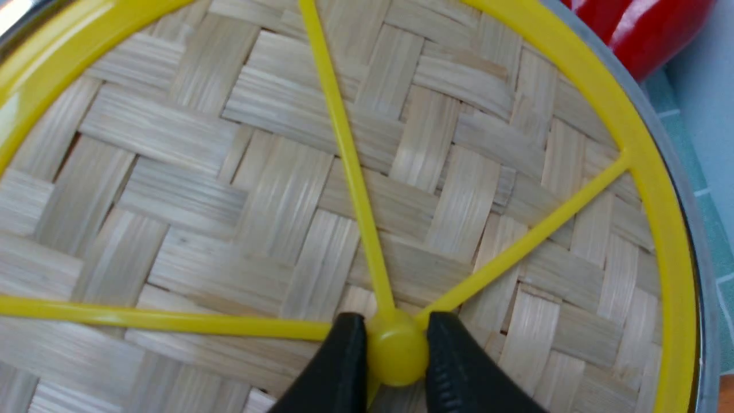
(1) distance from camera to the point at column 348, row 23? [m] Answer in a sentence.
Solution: Along the camera's viewing axis, the point at column 348, row 23 is 0.126m out.
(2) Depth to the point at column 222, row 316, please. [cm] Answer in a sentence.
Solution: The depth of the point at column 222, row 316 is 10.8cm.
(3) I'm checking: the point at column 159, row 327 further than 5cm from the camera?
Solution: yep
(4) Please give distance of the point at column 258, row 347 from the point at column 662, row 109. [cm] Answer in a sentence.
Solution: The distance of the point at column 258, row 347 from the point at column 662, row 109 is about 26.4cm.
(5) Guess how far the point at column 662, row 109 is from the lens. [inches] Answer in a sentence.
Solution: The point at column 662, row 109 is at a depth of 11.1in.
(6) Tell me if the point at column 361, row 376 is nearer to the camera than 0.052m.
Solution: nope
